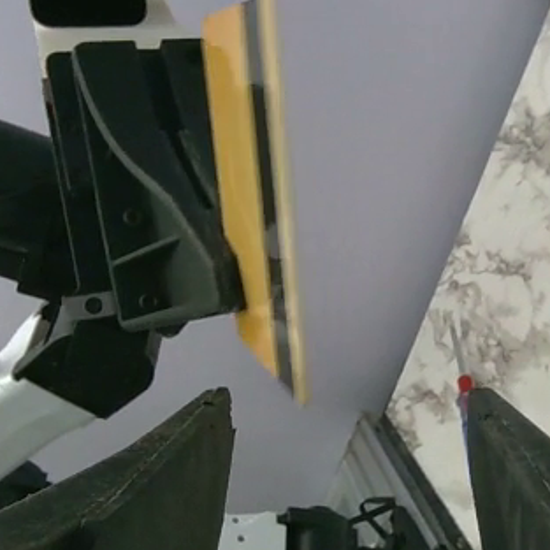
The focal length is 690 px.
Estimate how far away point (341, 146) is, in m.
0.792
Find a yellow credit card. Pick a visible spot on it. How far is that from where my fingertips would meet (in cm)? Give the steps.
Where the fingertips would meet: at (347, 401), depth ≈ 14.9 cm
Yellow credit card: at (238, 34), depth ≈ 14.8 cm
Ahead = object depth - fingertip depth = 14.8 - 14.9 = -0.1 cm
Right of the fingertips ≈ -2.4 cm
Down from the fingertips ≈ -7.9 cm
Distance = √(ahead² + right² + down²) = √((-0.1)² + (-2.4)² + (-7.9)²) = 8.3 cm
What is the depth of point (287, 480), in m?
0.903
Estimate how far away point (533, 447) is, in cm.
10.5
